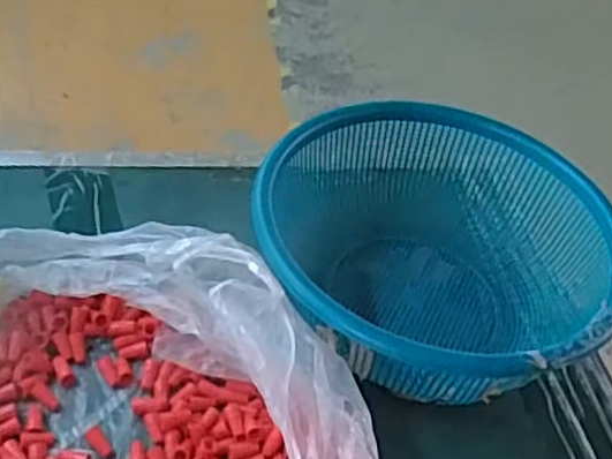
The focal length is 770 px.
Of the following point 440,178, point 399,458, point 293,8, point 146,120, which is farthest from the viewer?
point 293,8

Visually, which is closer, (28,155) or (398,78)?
(28,155)

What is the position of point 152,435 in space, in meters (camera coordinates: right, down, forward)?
(-0.107, 0.144, 0.532)

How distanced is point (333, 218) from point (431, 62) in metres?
1.733

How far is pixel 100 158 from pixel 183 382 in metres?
0.270

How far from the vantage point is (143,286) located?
55.9 cm

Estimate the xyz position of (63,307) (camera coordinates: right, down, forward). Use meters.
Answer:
(-0.188, 0.061, 0.589)

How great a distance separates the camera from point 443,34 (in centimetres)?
231.5

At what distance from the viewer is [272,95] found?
220.5cm

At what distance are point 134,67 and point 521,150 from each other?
5.671ft

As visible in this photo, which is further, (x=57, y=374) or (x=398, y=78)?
(x=398, y=78)

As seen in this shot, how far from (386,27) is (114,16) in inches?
33.54

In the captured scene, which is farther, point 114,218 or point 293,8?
point 293,8

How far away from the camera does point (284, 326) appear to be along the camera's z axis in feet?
1.729

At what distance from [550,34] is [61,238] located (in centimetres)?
192.0

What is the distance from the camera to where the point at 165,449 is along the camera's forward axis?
0.524m

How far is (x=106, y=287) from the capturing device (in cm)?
57.5

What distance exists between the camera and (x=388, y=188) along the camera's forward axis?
27.64 inches

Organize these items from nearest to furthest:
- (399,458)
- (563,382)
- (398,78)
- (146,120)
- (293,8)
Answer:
(399,458), (563,382), (146,120), (398,78), (293,8)

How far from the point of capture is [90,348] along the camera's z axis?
1.882 ft

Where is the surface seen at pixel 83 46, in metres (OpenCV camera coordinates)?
(-0.657, -0.540, 2.240)

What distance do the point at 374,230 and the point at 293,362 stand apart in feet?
0.767

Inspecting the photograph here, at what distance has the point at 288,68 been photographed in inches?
91.61
